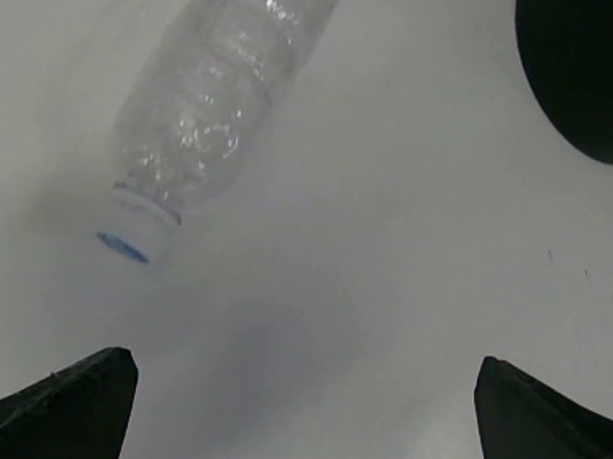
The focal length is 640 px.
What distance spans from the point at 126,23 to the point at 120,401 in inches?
9.05

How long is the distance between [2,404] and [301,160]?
0.257 metres

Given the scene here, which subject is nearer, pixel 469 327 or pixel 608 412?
pixel 469 327

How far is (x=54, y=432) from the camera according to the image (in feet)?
0.354

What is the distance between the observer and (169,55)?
29.3 centimetres

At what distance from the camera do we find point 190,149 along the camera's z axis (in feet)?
0.956

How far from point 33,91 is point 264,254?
13.1cm

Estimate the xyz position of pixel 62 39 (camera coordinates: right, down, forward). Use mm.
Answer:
(-113, -87, 307)

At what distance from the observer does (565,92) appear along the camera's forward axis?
16.33 inches

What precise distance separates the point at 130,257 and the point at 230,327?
0.059 m

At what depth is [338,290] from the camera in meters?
0.345

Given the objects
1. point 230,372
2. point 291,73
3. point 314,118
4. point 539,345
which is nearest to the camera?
point 230,372

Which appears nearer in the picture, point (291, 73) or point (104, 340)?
point (104, 340)

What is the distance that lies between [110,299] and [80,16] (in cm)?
13.4

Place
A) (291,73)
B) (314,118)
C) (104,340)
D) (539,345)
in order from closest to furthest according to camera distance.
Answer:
(104,340)
(291,73)
(314,118)
(539,345)

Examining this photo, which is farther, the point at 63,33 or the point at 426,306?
the point at 426,306

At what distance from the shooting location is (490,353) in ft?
1.252

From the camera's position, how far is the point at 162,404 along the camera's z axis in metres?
0.294

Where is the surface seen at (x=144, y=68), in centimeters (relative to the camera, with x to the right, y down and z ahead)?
(-7.9, -7.8, 32.1)

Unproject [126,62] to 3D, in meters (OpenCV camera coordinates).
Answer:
(-0.086, -0.080, 0.318)

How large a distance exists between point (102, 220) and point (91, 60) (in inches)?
3.02

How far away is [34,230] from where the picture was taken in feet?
0.938

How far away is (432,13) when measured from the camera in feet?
1.340
